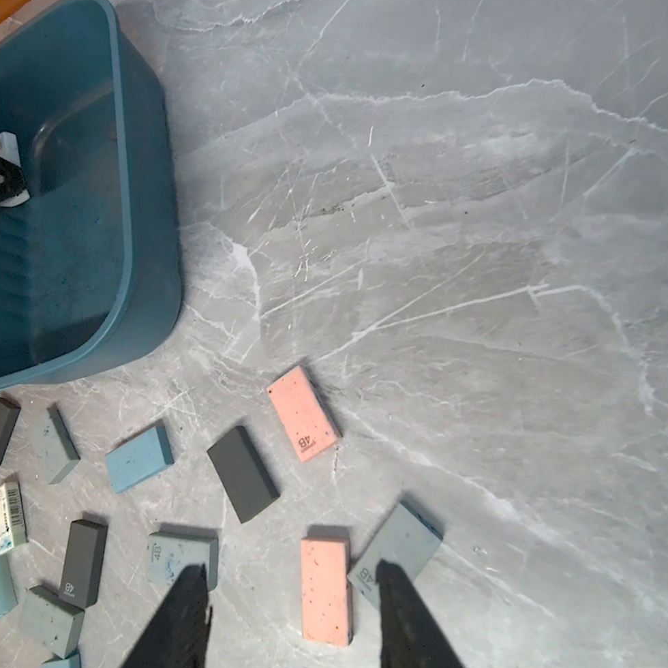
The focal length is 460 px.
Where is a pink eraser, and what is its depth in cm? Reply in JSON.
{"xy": [304, 419], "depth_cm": 25.3}
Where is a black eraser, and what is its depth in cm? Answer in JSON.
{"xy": [236, 459], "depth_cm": 26.5}
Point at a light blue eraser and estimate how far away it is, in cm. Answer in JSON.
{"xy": [140, 456], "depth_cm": 29.1}
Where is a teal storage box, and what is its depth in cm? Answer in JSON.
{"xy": [58, 277], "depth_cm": 36.0}
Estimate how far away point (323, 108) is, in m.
0.295
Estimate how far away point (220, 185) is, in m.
0.317
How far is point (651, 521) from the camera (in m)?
0.193
